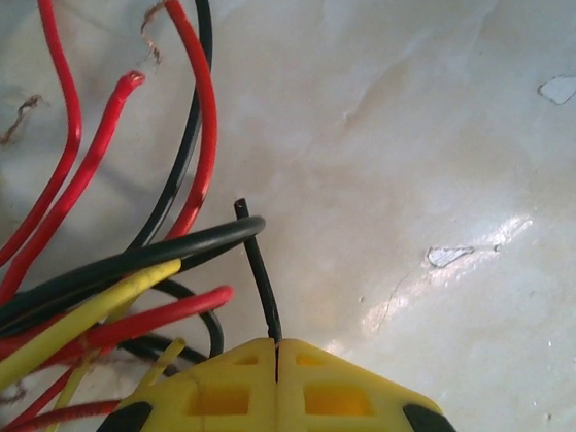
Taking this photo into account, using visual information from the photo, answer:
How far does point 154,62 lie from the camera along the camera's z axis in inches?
3.88

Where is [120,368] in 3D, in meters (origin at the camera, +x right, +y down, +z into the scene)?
(-0.047, 0.043, 0.112)

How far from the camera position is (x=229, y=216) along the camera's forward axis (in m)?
0.11

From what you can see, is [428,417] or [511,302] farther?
[511,302]

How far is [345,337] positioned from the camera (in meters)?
0.11

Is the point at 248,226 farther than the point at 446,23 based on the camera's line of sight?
No

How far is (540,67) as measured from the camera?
0.10 m

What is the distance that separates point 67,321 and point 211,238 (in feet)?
0.09

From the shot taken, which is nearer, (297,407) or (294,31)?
(297,407)

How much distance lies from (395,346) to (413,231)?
0.03m

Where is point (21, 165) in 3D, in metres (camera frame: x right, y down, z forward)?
(-0.069, -0.013, 0.101)

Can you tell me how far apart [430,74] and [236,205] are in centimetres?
5.9

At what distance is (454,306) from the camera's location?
0.11 m

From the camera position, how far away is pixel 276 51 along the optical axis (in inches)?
3.92

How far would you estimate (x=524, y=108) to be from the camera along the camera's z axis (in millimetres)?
105

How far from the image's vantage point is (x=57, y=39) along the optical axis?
0.10m
